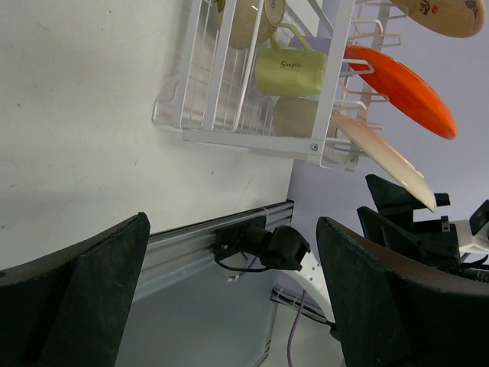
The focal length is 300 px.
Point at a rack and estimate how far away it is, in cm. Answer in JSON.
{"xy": [211, 101], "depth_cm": 35.1}
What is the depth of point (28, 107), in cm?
28.6
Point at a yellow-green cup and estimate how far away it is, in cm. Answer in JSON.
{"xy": [287, 72], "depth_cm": 48.5}
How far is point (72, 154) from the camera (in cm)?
33.2
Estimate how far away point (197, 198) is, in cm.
53.8
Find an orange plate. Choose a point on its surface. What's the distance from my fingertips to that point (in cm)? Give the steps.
Where the fingertips would meet: pixel (231, 221), depth ≈ 14.9 cm
Orange plate: pixel (409, 93), depth ≈ 27.7 cm
Ahead = object depth − fingertip depth = 27.7 − 14.9 = 12.8 cm
Right of the fingertips ≈ 16.2 cm
Down from the fingertips ≈ -10.3 cm
Distance = √(ahead² + right² + down²) = √(12.8² + 16.2² + (-10.3)²) = 23.1 cm
